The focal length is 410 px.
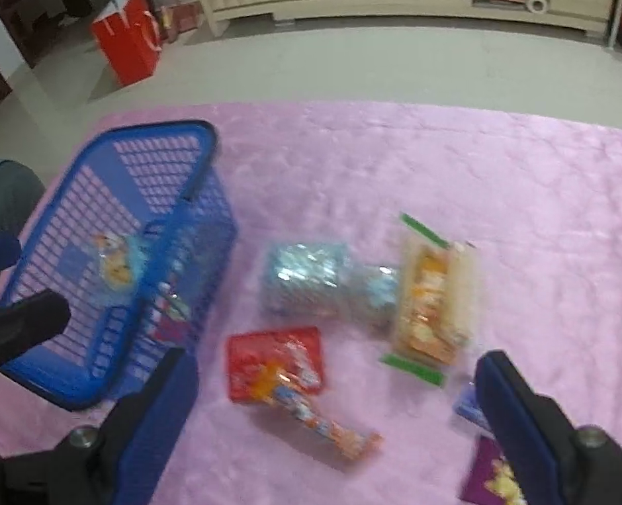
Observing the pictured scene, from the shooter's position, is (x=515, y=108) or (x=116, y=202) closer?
(x=116, y=202)

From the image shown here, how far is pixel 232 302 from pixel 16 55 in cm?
312.3

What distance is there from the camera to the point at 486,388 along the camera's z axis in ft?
0.315

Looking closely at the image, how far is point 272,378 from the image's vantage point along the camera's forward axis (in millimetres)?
304

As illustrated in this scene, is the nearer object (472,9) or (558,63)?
(558,63)

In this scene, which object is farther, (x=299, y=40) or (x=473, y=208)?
(x=299, y=40)

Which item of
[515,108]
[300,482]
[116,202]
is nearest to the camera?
[300,482]

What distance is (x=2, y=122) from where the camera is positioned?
1907 millimetres

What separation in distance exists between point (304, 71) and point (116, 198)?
3.543 feet

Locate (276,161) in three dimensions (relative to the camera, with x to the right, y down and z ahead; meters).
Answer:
(-0.040, -0.107, 0.466)

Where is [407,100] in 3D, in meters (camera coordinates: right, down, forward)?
(0.286, -0.456, 1.134)

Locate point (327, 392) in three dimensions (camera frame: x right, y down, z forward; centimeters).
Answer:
(1.2, 11.4, 31.4)

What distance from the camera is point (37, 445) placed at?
33.1 cm

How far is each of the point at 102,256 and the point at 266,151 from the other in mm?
229

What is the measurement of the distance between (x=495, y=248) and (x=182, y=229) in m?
0.274

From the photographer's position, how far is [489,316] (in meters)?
0.317

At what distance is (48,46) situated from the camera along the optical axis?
247.1 cm

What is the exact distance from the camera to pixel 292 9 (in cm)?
144.9

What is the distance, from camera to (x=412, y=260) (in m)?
0.314

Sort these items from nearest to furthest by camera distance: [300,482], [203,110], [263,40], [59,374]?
[300,482] < [59,374] < [203,110] < [263,40]

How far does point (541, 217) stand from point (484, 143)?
4.53 inches

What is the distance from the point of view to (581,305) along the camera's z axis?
299 millimetres

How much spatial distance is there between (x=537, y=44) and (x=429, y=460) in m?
1.502
